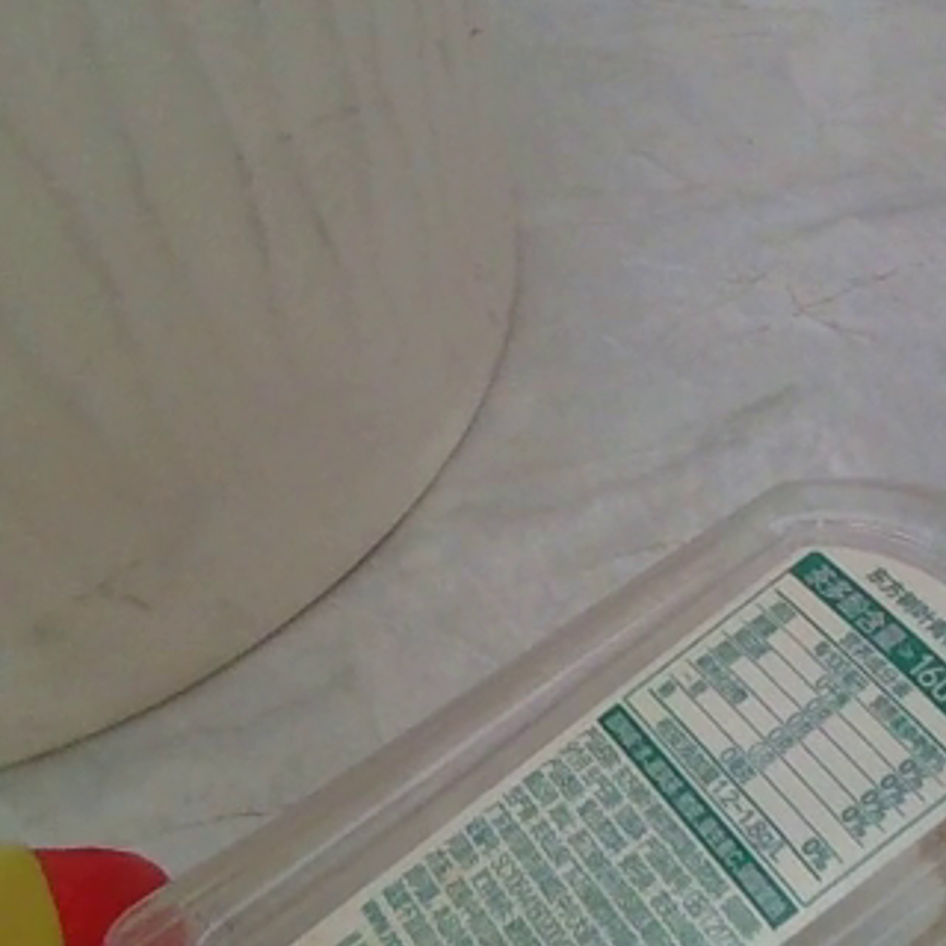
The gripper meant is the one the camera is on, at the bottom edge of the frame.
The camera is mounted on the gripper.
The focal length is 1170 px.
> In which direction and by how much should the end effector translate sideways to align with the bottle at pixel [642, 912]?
1 mm right.
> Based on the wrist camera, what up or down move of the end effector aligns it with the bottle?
Around 9 mm down, I think.
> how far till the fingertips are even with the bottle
Approx. 8 mm.
